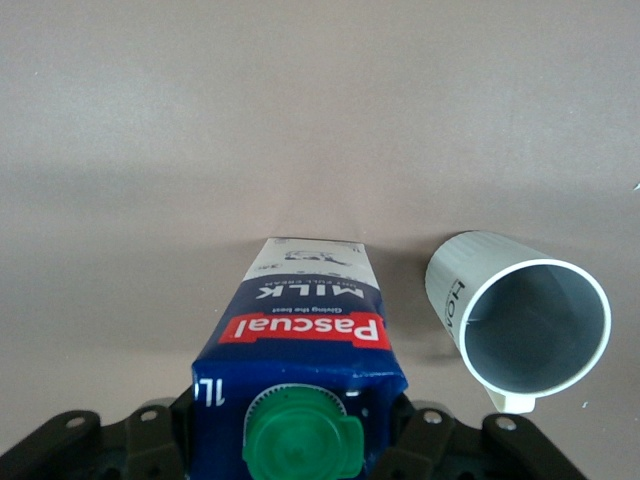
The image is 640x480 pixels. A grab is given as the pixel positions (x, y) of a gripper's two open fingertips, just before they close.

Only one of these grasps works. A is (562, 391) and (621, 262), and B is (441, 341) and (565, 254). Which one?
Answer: B

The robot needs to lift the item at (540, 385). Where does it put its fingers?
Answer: [[459, 360], [565, 257]]

